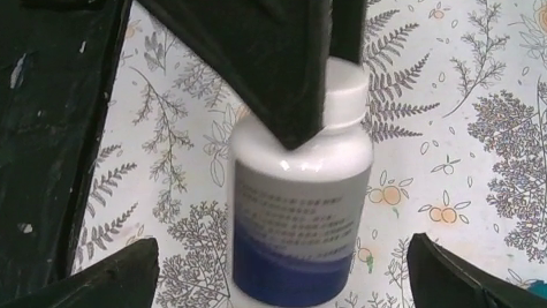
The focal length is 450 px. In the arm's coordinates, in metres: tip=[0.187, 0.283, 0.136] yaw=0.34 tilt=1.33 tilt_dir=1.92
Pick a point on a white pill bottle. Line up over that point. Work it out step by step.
White pill bottle: at (295, 202)
Spot straight below the gripper: (283, 251)
Error right in the picture ~ 0.005 m
Error up in the picture ~ 0.011 m
Picture right, in the arm's axes = (cos(yaw), sin(yaw)) = (cos(0.34), sin(0.34)) = (0.943, 0.333)
Picture up, in the arm's axes = (-sin(yaw), cos(yaw)) = (-0.333, 0.943)
Move = error right * picture right + error up * picture up = 0.005 * (0.943, 0.333) + 0.011 * (-0.333, 0.943) = (0.001, 0.012) m
Goal = tip + move = (0.187, 0.283) + (0.001, 0.012) = (0.188, 0.295) m
Distance to move = sqrt(0.001**2 + 0.012**2) = 0.012 m
Lined up already (within 0.02 m)? 0.012 < 0.02, so yes
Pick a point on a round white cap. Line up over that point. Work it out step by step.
Round white cap: at (347, 81)
Spot straight below the gripper: (283, 251)
Error right in the picture ~ 0.021 m
Error up in the picture ~ 0.042 m
Picture right, in the arm's axes = (cos(yaw), sin(yaw)) = (cos(0.34), sin(0.34)) = (0.943, 0.333)
Picture up, in the arm's axes = (-sin(yaw), cos(yaw)) = (-0.333, 0.943)
Move = error right * picture right + error up * picture up = 0.021 * (0.943, 0.333) + 0.042 * (-0.333, 0.943) = (0.006, 0.047) m
Goal = tip + move = (0.187, 0.283) + (0.006, 0.047) = (0.193, 0.330) m
Distance to move = sqrt(0.006**2 + 0.047**2) = 0.047 m
Lined up already (within 0.02 m)? 0.047 >= 0.02, so no
